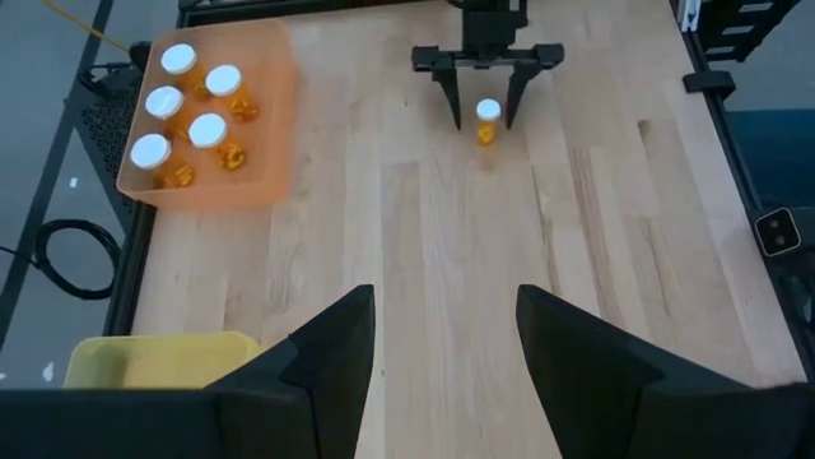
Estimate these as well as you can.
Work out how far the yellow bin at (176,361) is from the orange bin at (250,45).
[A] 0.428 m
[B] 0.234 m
A
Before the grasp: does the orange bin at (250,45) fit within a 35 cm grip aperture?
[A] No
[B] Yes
B
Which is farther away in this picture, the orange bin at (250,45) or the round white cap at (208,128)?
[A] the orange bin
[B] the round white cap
A
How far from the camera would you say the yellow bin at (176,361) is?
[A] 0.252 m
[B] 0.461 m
B
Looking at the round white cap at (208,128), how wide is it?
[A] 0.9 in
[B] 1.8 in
B
